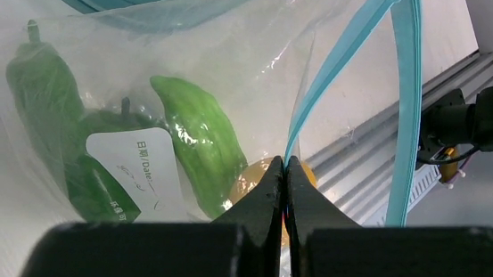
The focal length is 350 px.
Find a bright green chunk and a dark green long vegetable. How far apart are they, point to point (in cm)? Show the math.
Bright green chunk: pixel (198, 138), depth ≈ 25.6 cm
Dark green long vegetable: pixel (44, 96), depth ≈ 25.6 cm
Difference in the image plane ≈ 11.9 cm
Depth difference = 25.6 - 25.6 = 0.0 cm
Straight-line distance = √(difference in the image plane² + depth difference²) = √(11.9² + 0.0²) = 11.9 cm
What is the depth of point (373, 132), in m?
0.489
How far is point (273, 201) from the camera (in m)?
0.095
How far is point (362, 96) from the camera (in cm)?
48.0
